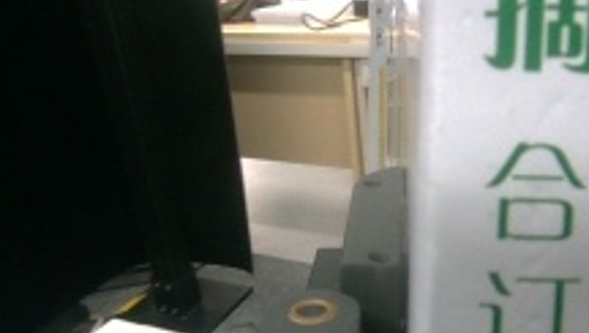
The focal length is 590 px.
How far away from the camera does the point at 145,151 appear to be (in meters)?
1.599

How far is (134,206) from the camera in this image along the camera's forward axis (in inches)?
66.56

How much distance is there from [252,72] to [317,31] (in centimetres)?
24.4

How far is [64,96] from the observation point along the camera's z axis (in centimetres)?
153.8

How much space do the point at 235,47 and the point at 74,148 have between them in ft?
1.756

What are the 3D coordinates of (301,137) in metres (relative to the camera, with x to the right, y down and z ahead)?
(0.029, -0.087, 1.845)

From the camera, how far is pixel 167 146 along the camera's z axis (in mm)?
1641

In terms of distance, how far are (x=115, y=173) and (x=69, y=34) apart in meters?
0.386

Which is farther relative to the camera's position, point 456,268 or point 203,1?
point 203,1

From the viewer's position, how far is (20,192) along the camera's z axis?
1.494 meters

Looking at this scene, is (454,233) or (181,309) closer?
(454,233)

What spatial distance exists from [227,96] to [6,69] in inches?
18.48

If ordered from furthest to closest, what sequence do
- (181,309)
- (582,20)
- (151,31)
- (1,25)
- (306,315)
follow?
(181,309)
(151,31)
(1,25)
(306,315)
(582,20)

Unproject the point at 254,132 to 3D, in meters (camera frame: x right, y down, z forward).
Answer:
(-0.114, -0.107, 1.928)

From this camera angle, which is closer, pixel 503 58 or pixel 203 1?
pixel 503 58

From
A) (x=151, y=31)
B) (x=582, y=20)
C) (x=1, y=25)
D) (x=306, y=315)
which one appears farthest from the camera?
(x=151, y=31)

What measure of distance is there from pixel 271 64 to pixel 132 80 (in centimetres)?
42.5

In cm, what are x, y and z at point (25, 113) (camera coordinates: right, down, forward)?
(-59.6, -12.0, 147.1)

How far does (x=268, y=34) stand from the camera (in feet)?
5.805

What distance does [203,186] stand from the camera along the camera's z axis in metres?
1.664

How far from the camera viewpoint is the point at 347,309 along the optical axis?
0.240ft

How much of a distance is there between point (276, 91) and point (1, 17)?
0.719 meters

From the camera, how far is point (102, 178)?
1674 millimetres
